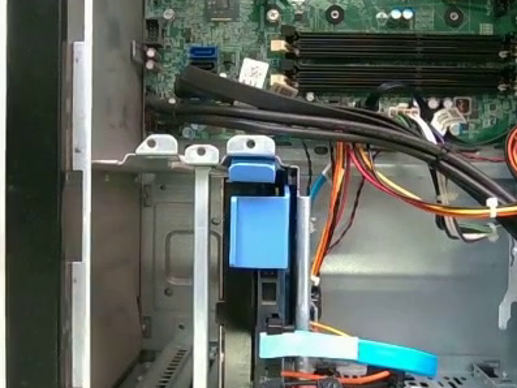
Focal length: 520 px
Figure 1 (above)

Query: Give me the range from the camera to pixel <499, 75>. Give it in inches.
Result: 12.5in
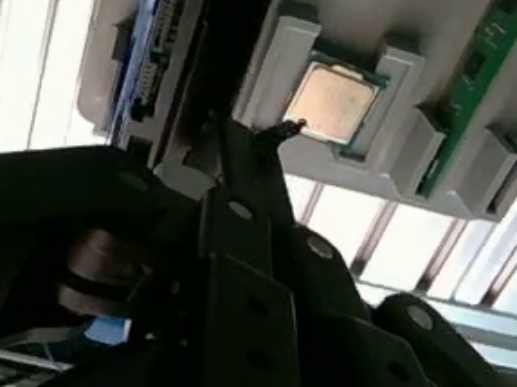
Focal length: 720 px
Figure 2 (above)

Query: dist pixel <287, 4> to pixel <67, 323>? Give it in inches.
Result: 8.4in
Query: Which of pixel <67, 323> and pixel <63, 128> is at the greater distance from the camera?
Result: pixel <63, 128>
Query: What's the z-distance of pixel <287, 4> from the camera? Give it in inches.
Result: 11.7in
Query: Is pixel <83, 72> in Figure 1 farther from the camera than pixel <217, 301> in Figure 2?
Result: yes
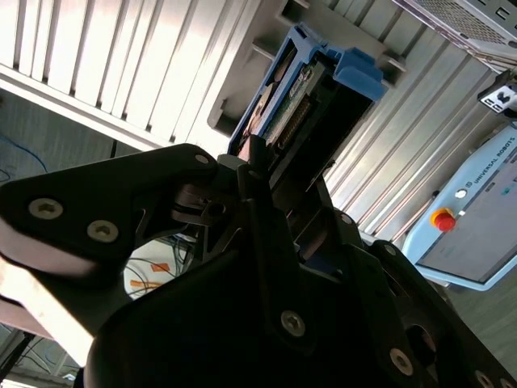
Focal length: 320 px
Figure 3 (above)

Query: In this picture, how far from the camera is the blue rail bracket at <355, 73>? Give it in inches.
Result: 4.4in
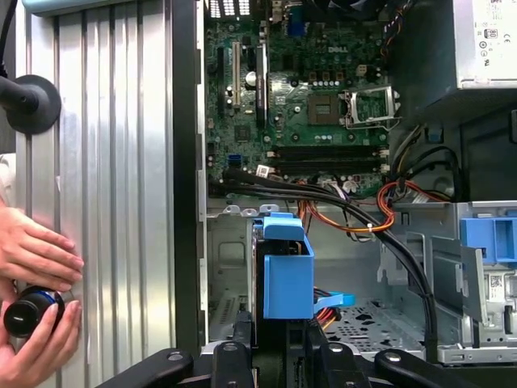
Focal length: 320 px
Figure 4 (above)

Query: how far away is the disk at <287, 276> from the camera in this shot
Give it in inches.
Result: 4.9in
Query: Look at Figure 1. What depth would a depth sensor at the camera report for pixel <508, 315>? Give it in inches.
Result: 11.1in
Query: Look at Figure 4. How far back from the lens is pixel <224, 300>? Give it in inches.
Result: 16.5in
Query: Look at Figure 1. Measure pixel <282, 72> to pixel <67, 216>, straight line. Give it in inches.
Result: 7.3in
